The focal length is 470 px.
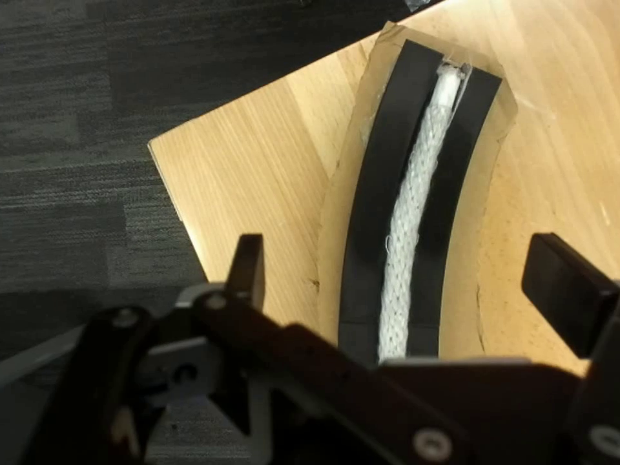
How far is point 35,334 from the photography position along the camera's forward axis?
54.46 inches

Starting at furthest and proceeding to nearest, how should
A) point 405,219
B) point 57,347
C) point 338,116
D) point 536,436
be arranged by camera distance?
point 57,347, point 338,116, point 405,219, point 536,436

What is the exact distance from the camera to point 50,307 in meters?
1.377

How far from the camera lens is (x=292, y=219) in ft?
1.330

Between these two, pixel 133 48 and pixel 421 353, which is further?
pixel 133 48

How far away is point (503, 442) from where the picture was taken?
0.076 meters

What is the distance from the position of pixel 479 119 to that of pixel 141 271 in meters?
1.191

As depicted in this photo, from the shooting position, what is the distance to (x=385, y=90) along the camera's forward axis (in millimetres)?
314

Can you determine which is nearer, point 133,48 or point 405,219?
point 405,219

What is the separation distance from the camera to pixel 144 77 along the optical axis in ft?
4.396

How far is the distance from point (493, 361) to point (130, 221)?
1.361 meters

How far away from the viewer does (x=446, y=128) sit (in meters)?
0.309

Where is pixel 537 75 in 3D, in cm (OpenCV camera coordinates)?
(17.7, -12.2, 36.7)

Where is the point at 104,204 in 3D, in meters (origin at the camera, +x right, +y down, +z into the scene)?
(-0.584, -0.080, 1.356)

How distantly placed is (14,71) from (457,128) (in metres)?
1.515

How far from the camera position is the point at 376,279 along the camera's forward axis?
315 millimetres

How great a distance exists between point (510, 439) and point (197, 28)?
55.72 inches

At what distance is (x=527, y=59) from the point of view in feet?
1.208

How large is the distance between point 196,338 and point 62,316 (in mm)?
1449

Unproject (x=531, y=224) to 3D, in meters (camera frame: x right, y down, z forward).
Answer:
(0.172, -0.006, 0.366)

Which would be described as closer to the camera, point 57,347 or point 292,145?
point 292,145

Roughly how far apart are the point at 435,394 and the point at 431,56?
27.6 cm

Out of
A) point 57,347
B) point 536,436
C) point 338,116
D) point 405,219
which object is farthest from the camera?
point 57,347
